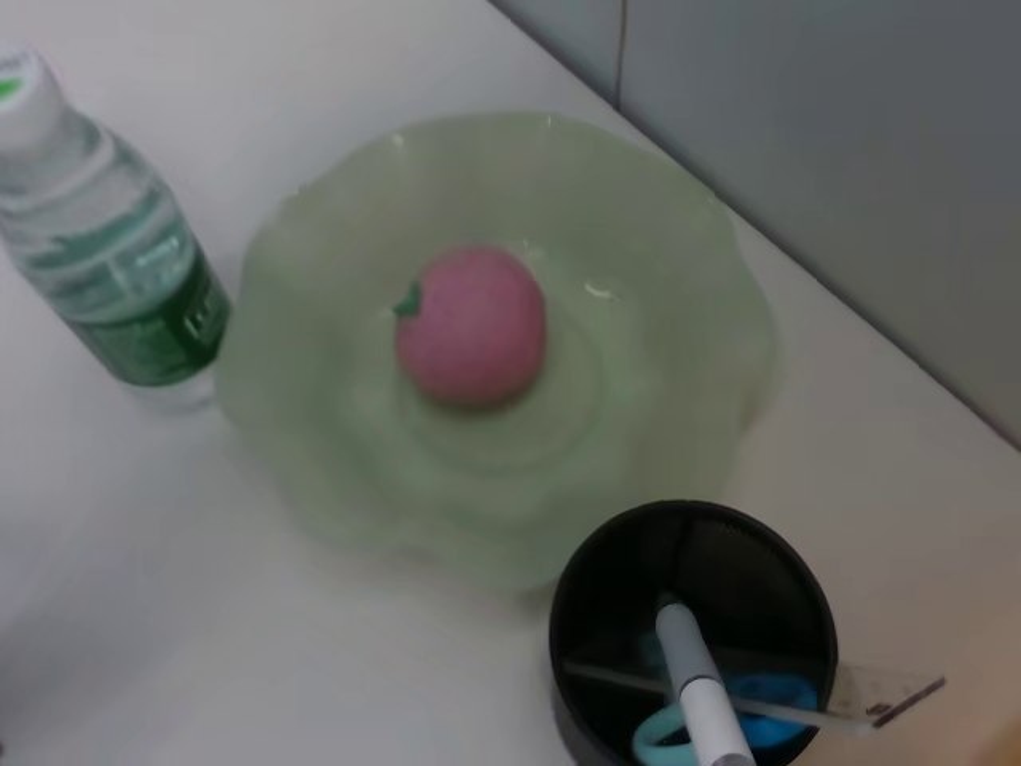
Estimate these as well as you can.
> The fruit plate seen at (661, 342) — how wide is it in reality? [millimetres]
212 millimeters
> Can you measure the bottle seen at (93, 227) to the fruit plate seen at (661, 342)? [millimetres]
229 millimeters
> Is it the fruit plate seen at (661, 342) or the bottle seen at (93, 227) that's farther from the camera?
the fruit plate
